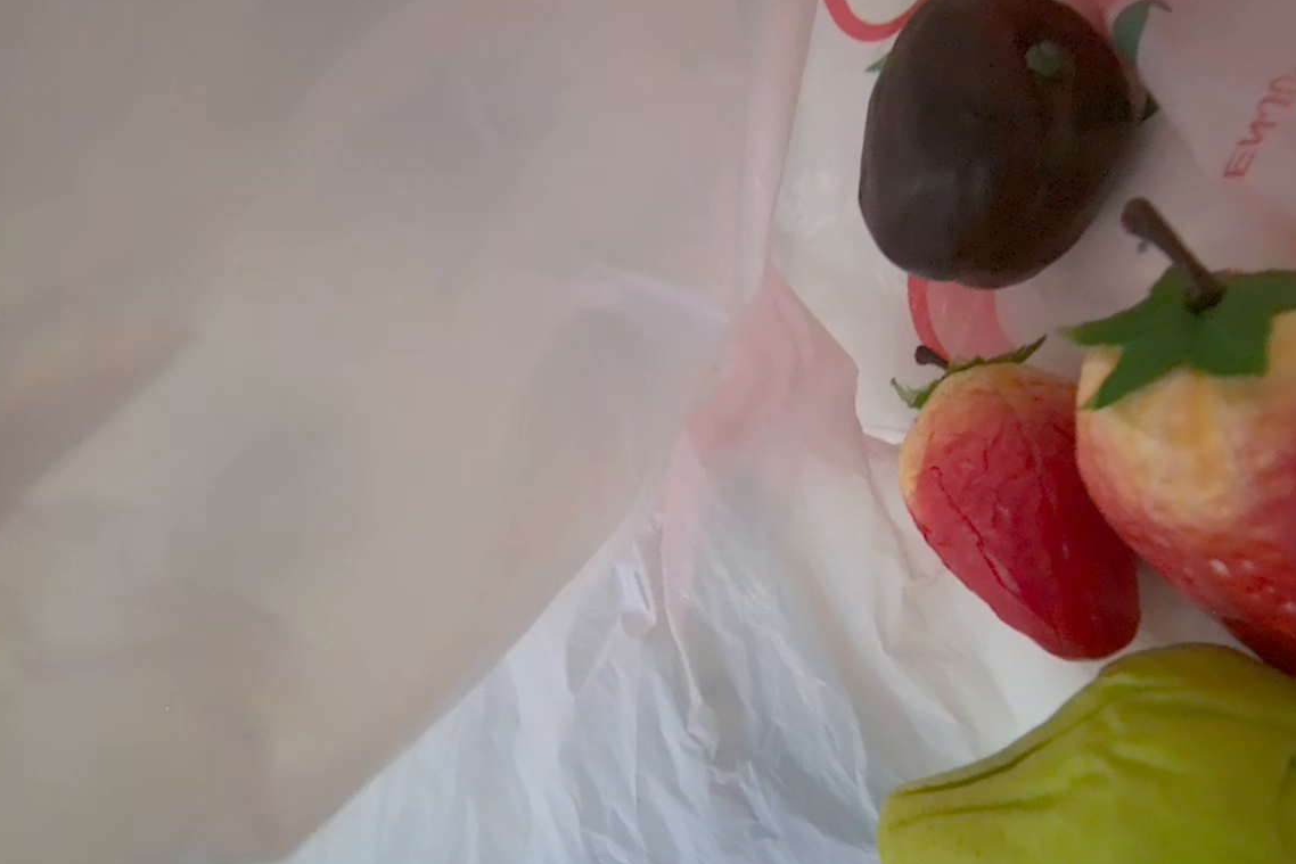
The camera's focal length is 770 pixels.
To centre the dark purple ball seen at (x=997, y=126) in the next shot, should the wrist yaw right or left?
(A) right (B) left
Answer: A
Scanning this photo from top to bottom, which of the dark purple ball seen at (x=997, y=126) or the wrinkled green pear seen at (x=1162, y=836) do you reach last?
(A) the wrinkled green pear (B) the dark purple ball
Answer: A
